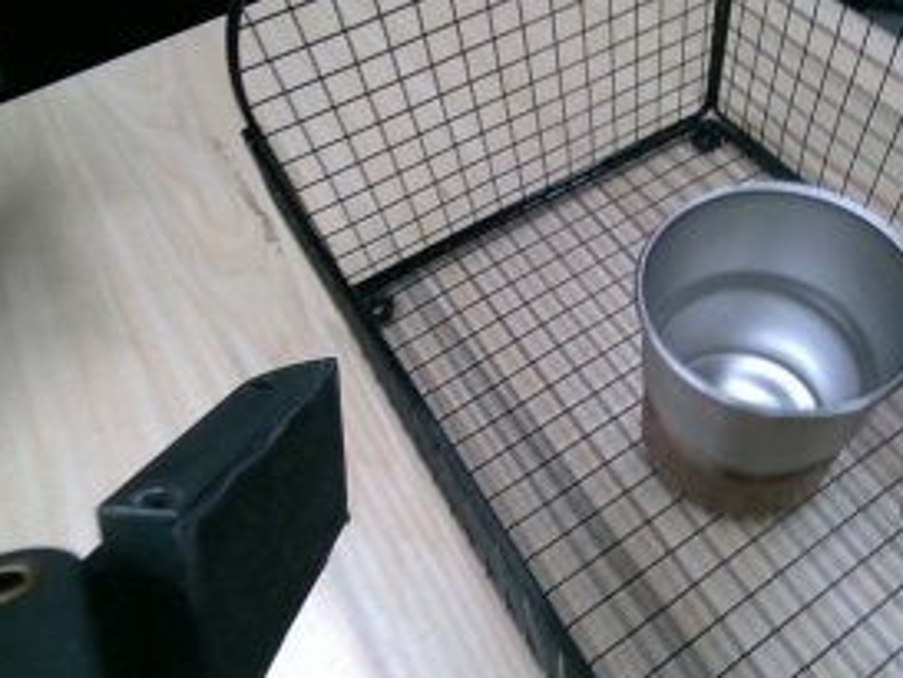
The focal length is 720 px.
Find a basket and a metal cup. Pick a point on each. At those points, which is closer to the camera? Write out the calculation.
Basket: pixel (481, 173), depth ≈ 35.7 cm
Metal cup: pixel (785, 319), depth ≈ 24.9 cm
Comparison: 24.9 < 35.7
Closer to the camera: metal cup
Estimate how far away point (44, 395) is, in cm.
30.4
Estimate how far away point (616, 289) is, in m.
0.310
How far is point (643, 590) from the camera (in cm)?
24.2
